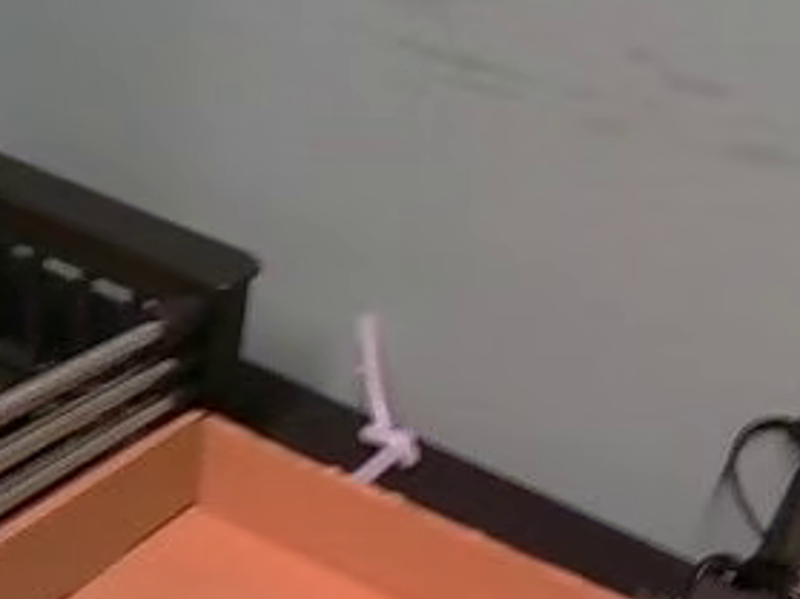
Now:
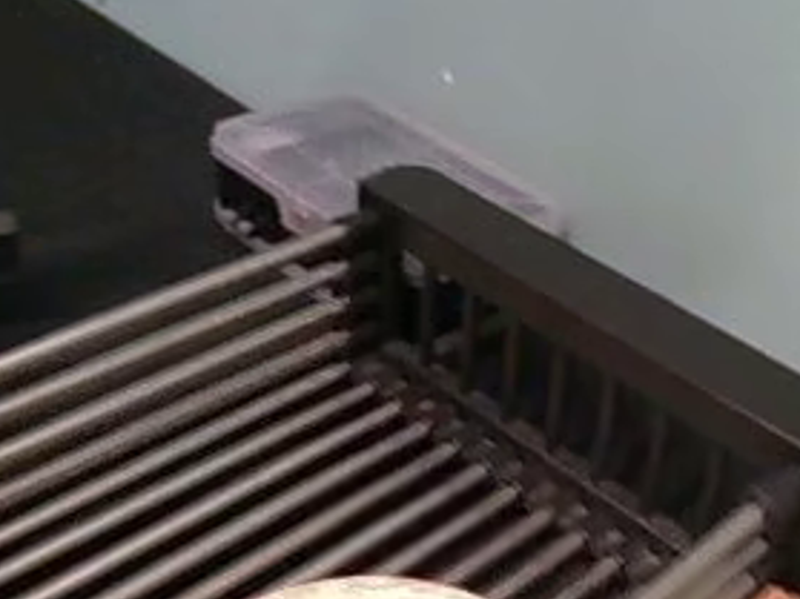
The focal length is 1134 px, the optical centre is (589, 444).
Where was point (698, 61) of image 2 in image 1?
[112, 2]
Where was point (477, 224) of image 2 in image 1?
out of view
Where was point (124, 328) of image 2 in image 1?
out of view
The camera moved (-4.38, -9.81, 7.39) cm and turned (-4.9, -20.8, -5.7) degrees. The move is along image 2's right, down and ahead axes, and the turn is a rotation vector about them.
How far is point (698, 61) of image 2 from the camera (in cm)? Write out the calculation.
In image 1: (112, 2)
Lens distortion: small
Without the rotation = (112, 2) rotated by (4.9, 20.8, 5.7) degrees = (588, -101)
Disparity in y = -101 − 61 = -162 px
Pixels from centre = -101 − 444 = -545 px
Depth = (focal length × move down − pixels from centre × move ahead) ÷ disparity = (1134 × (-9.81) − (-545) × 7.39) ÷ (-162) = (-11124.54 − (-4027.55)) ÷ (-162) = -7096.99 ÷ (-162) = 43.8 cm
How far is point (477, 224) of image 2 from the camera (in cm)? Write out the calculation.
In image 1: out of view, so can't triangulate
Depth by eye ≈ 40.9 cm
